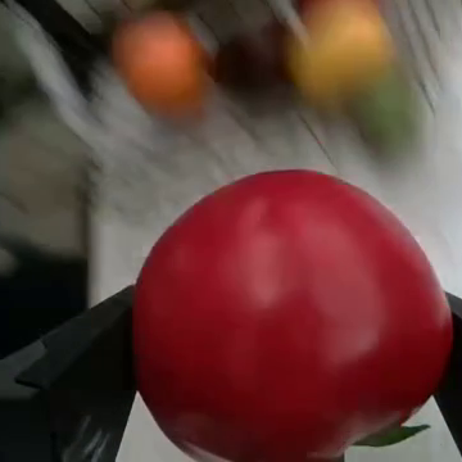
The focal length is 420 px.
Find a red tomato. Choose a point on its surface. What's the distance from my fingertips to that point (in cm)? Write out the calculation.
Where the fingertips would meet: at (277, 303), depth ≈ 10.9 cm
Red tomato: at (293, 315), depth ≈ 6.9 cm
Forward = object depth - fingertip depth = 6.9 - 10.9 = -4.0 cm
Right of the fingertips ≈ -0.1 cm
Down from the fingertips ≈ -0.5 cm
Straight-line distance = sqrt(forward^2 + right^2 + down^2) = sqrt((-4.0)^2 + (-0.1)^2 + (-0.5)^2) = 4.0 cm
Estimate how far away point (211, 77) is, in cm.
36.0
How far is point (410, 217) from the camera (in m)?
0.276
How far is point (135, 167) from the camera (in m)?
0.406
